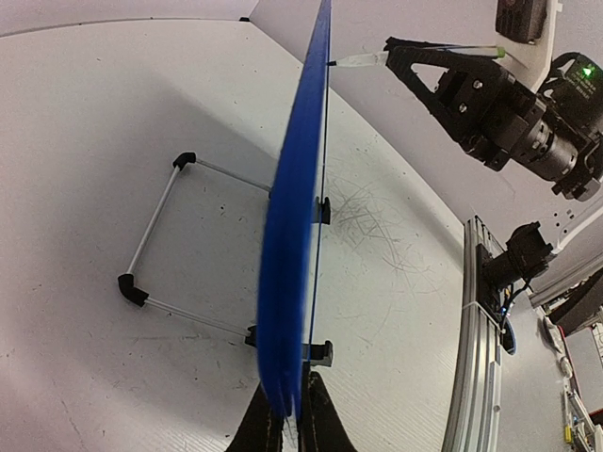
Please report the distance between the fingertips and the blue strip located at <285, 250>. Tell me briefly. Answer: Right now, the blue strip located at <285, 250> is 66 mm from the gripper tips.
